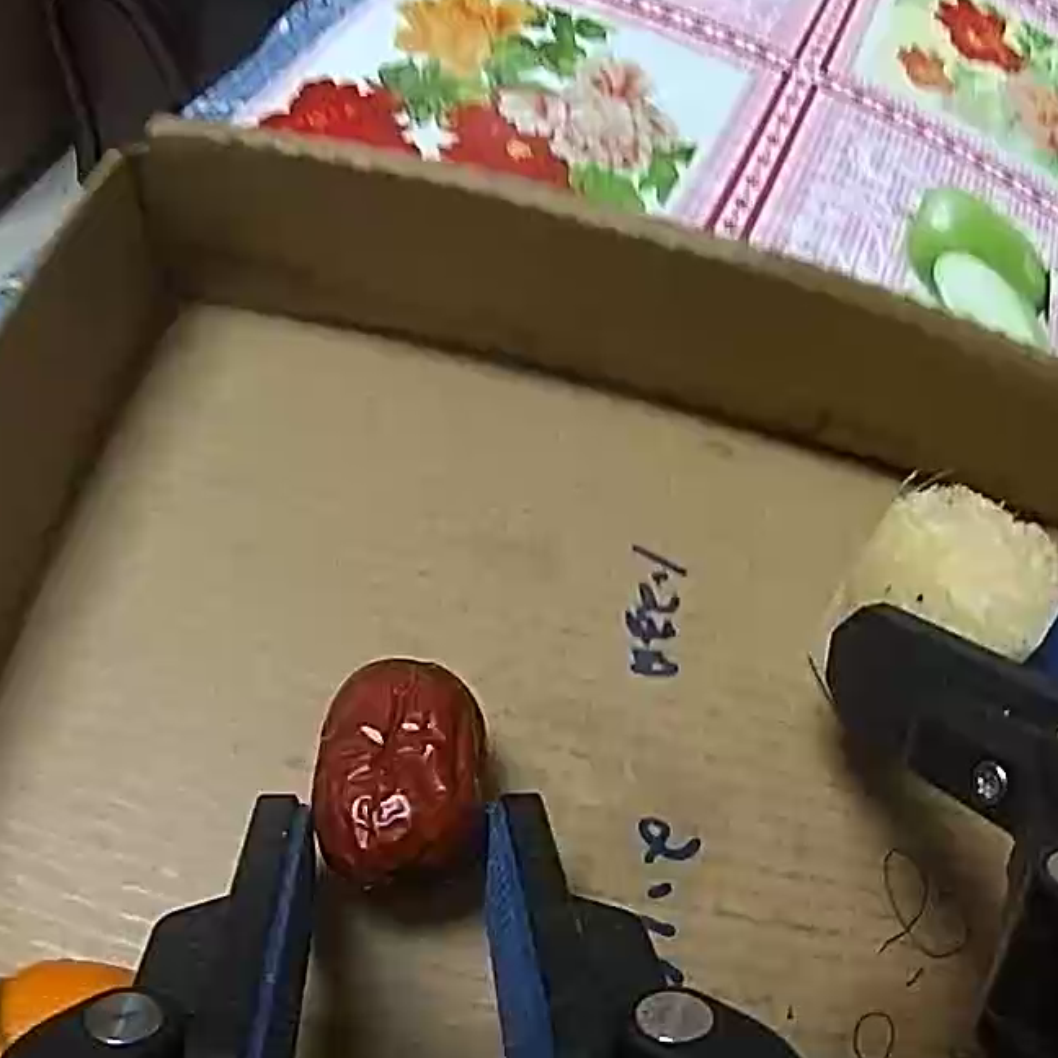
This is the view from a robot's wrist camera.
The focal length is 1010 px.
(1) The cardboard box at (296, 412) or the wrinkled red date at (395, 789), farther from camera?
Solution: The cardboard box
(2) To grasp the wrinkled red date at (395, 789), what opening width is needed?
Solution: Approximately 2.1 cm
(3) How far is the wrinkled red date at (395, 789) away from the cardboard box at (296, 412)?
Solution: Approximately 7.9 cm
